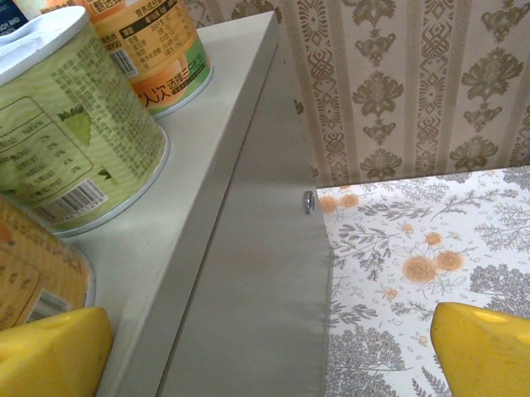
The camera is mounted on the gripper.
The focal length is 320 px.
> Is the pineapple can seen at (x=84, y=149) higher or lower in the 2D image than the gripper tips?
Higher.
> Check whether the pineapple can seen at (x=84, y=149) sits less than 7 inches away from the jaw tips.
Yes.
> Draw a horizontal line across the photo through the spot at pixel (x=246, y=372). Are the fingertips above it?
Yes.
